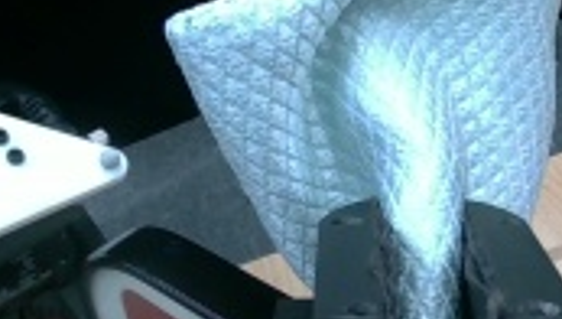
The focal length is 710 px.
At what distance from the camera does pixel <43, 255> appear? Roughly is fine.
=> 0.23 m
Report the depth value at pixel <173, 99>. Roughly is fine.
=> 1.32 m
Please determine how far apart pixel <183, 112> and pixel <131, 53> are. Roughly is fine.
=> 0.15 m
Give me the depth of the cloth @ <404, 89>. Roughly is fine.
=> 0.10 m
